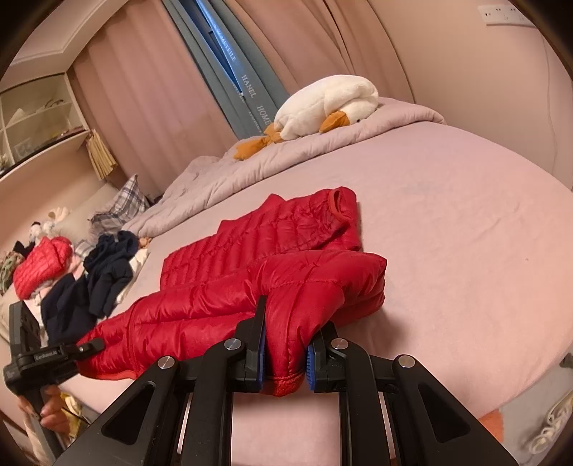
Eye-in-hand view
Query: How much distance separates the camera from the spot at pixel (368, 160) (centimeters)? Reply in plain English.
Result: Roughly 54.8 centimeters.
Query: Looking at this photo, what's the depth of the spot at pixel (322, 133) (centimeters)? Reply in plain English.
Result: Its depth is about 77.3 centimeters.
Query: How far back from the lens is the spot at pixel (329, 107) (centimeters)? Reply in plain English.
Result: Approximately 72.5 centimeters.
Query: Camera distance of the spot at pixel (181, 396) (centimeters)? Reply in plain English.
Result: Approximately 6.2 centimeters.
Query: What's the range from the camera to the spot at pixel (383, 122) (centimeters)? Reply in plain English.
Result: It's 66.0 centimeters away.
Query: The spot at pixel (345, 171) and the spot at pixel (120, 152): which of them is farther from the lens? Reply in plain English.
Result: The spot at pixel (120, 152) lies farther out.
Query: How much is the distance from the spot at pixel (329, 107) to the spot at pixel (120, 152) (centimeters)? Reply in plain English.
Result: Estimated: 167.9 centimeters.
